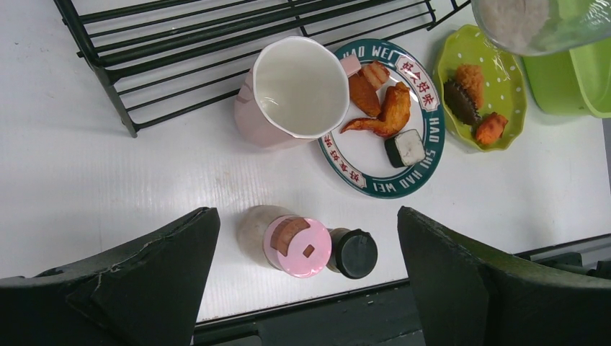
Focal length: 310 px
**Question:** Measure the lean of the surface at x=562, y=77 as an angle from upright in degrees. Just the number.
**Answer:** 18

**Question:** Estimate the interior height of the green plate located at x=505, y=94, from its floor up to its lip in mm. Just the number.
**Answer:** 16

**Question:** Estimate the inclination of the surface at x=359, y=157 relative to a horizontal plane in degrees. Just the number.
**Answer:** 4

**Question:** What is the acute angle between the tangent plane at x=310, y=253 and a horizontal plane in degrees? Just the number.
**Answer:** 2

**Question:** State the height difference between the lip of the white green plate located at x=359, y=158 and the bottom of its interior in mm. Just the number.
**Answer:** 17

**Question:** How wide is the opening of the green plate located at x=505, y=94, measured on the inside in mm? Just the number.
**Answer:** 184

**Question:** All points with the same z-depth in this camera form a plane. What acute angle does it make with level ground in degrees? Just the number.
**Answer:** 24

